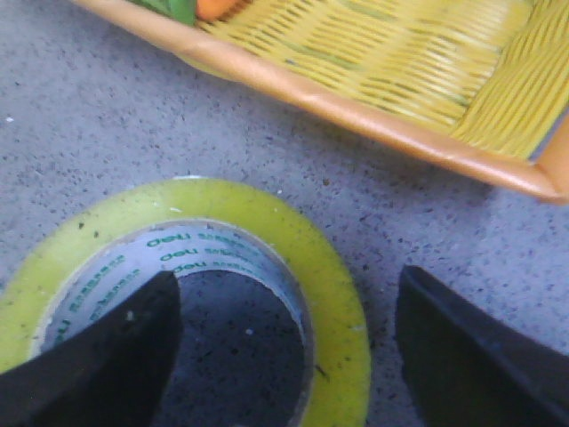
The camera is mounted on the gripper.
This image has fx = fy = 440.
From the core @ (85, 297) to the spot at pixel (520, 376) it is 119 mm.
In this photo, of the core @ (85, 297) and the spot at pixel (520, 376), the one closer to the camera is the spot at pixel (520, 376).
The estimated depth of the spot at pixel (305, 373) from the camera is 113 mm.
